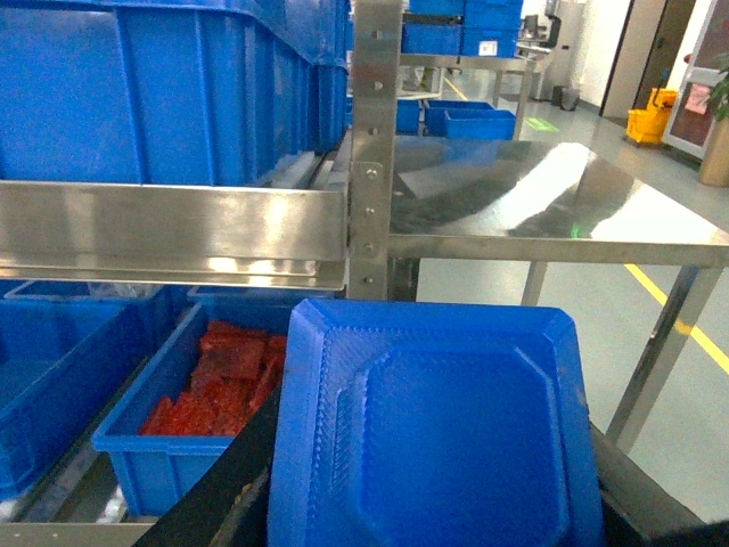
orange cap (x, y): Not visible.
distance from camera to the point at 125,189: 411 mm.
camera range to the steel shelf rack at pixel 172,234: 432 mm.
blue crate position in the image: 183,443
